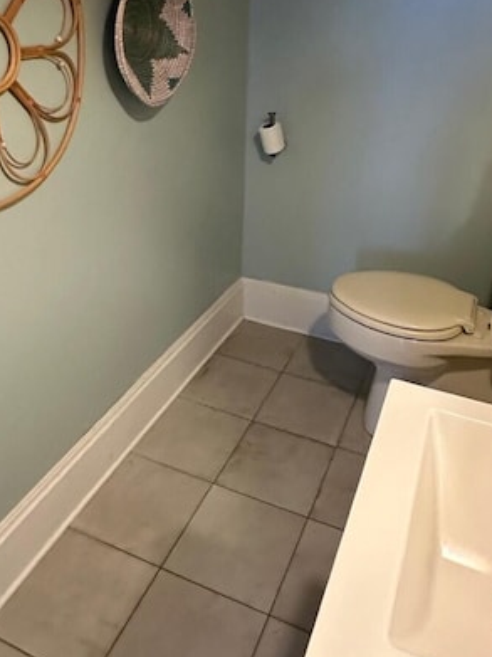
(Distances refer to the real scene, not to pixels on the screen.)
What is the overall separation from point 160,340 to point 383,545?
131 centimetres

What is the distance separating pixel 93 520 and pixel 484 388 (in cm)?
121

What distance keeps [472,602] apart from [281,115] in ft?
5.52

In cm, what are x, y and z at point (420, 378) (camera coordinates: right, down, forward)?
(55, 14, 179)

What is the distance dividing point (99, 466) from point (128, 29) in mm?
1200

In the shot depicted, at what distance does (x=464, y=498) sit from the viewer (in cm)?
86

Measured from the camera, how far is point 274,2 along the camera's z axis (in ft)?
5.95

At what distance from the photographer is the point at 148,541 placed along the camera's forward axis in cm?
157

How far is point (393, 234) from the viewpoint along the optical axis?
6.80ft

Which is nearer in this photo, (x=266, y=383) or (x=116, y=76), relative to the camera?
(x=116, y=76)

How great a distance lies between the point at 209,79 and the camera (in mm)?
1726

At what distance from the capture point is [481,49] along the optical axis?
5.41 feet

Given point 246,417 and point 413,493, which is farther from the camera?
point 246,417

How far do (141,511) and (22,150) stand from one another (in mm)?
1030

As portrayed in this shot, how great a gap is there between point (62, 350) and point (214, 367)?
852 mm

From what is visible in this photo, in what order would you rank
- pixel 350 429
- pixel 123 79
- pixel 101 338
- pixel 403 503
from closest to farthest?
pixel 403 503 → pixel 123 79 → pixel 101 338 → pixel 350 429

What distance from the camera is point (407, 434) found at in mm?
830

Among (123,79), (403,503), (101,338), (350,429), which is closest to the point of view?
(403,503)

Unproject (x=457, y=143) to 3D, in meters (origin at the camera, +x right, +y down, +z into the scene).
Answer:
(0.73, -0.65, 1.83)

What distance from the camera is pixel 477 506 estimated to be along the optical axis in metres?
0.86

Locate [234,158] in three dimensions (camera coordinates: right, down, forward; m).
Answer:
(-0.04, -0.67, 2.07)

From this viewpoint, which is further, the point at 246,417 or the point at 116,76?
the point at 246,417

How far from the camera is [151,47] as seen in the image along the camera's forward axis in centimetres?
135
